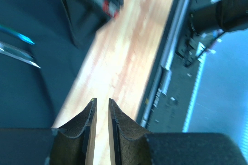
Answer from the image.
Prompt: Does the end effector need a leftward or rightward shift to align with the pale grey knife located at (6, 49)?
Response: Should be left.

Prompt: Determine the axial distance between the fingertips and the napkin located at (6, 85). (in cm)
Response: Approximately 4.2 cm.

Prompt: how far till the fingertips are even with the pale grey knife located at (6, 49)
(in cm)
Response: Something like 7.8 cm.

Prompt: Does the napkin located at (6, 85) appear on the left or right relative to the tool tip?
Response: From what I can see, left.

